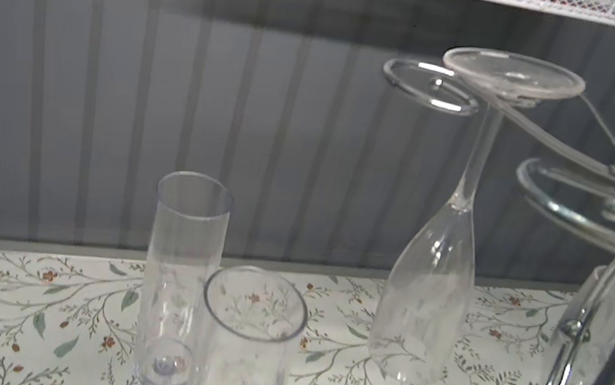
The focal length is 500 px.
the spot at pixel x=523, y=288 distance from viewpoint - 809 millimetres
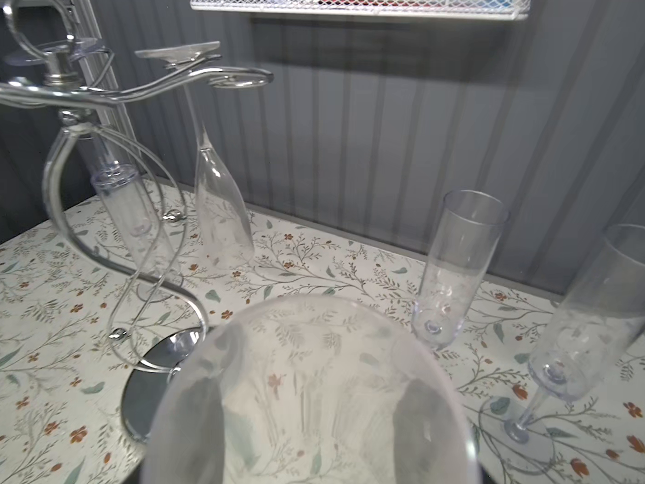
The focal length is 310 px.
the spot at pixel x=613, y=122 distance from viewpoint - 377 millimetres
